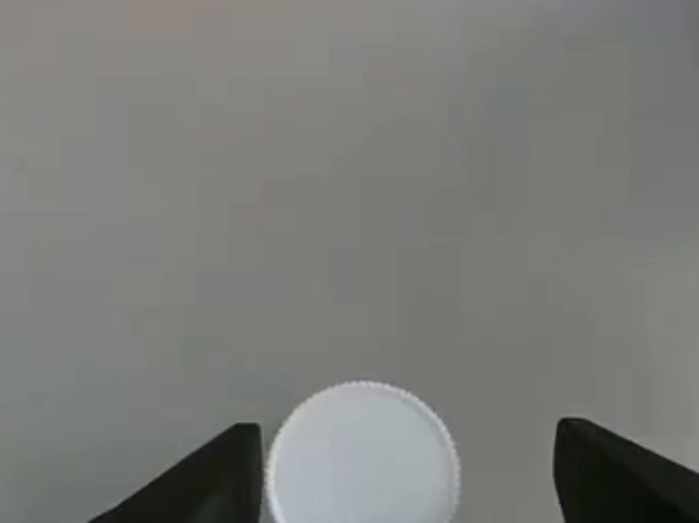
- the white cap L-R distance from jaws: left 10 millimeters
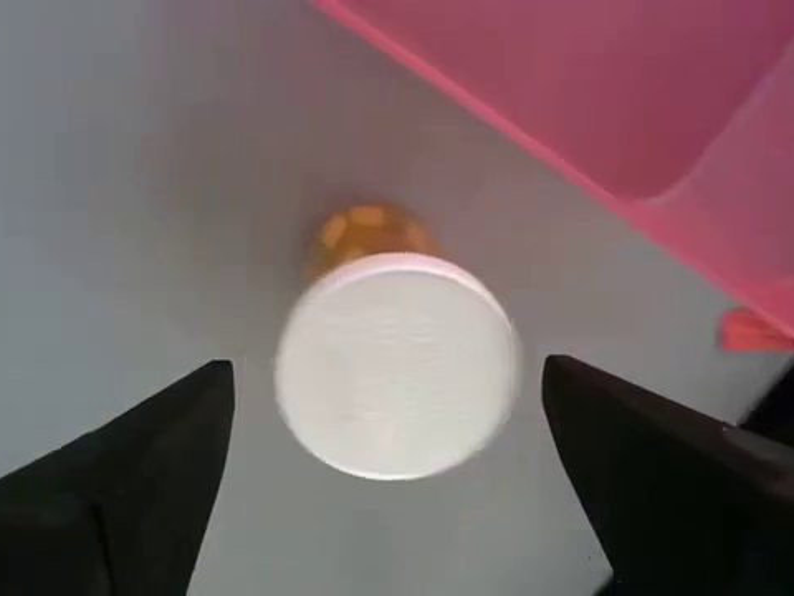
- the white round cap L-R distance from jaws: left 2 millimeters
